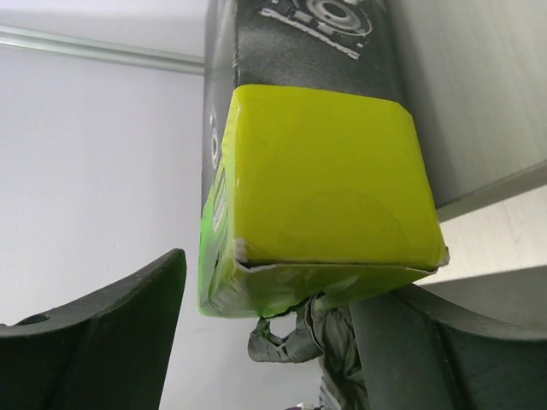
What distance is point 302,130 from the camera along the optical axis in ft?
0.28

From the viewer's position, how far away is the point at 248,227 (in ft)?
0.24

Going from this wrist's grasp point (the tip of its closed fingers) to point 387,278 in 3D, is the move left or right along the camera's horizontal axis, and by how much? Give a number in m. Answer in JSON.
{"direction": "right", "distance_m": 0.033}

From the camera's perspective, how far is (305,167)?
0.266 ft

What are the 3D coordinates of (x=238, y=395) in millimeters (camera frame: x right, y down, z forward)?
(-85, 462, 819)

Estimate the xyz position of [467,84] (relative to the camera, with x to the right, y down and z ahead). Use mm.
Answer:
(51, -32, 87)

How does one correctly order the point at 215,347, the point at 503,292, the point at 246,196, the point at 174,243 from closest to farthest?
1. the point at 246,196
2. the point at 503,292
3. the point at 174,243
4. the point at 215,347

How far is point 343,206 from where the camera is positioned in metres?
0.08

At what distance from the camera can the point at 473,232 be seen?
0.40m

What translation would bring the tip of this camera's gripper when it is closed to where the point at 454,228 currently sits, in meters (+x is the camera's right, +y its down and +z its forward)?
(0.237, 0.007, 0.281)

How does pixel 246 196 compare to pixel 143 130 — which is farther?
pixel 143 130

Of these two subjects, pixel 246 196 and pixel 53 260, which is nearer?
pixel 246 196

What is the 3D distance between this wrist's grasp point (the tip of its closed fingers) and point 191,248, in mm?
607

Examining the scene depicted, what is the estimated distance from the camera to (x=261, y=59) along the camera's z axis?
3.65 inches

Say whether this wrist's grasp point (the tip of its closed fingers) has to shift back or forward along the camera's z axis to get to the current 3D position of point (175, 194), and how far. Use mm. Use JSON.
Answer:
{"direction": "forward", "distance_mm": 550}

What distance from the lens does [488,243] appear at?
15.13 inches

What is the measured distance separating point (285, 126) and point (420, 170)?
37 mm

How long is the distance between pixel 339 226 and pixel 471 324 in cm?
3.4

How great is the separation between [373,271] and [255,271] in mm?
28

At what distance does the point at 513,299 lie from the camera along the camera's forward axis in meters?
0.42

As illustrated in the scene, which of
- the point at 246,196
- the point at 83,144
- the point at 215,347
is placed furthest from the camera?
the point at 215,347

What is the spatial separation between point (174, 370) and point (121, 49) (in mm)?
689

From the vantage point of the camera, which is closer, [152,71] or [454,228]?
[454,228]

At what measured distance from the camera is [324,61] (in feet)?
0.32

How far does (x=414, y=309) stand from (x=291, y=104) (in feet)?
0.20

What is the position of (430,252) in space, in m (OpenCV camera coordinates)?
(0.037, 0.011, 0.079)

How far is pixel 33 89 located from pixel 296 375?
33.86 inches
